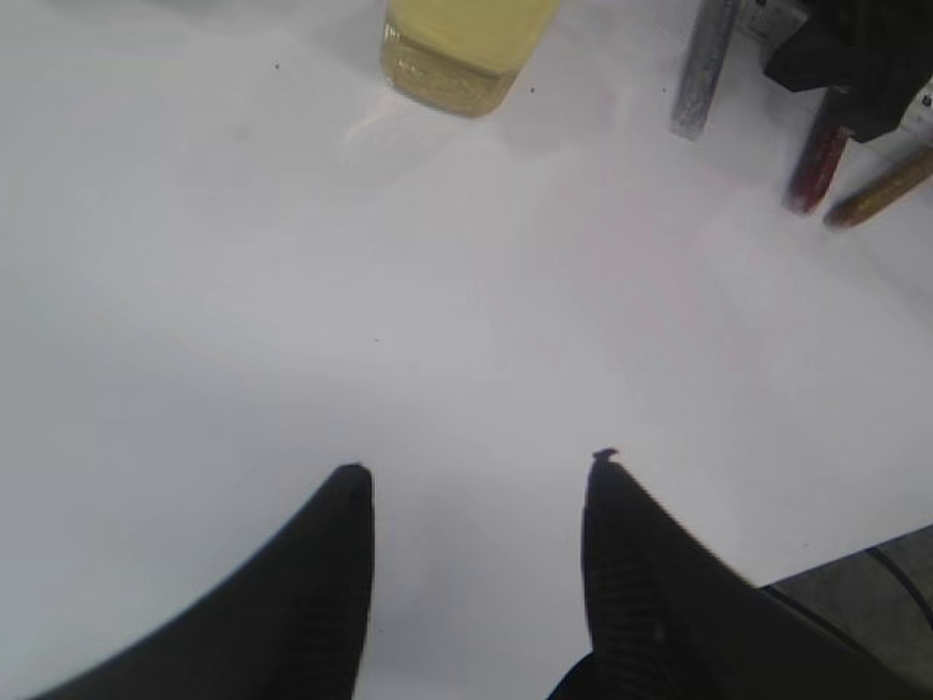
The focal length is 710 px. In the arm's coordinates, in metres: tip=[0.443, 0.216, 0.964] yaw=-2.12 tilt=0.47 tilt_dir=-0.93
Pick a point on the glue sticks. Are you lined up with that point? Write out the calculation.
Glue sticks: pixel (815, 155)
Where the gripper would land: (389, 425)
Offset right in the picture ≈ 0.206 m
Offset up in the picture ≈ 0.132 m
Picture right, in the arm's axes = (cos(yaw), sin(yaw)) = (cos(-2.12), sin(-2.12)) = (-0.522, -0.853)
Picture up, in the arm's axes = (-sin(yaw), cos(yaw)) = (0.853, -0.522)
Move = offset right · picture right + offset up · picture up = 0.206 · (-0.522, -0.853) + 0.132 · (0.853, -0.522) = (0.005, -0.245) m
New position = tip + move = (0.443, 0.216) + (0.005, -0.245) = (0.448, -0.029) m
Distance to move = √(0.005² + (-0.245)²) = 0.245 m
Lined up (within 0.02 m)? 0.245 ≥ 0.02, so no
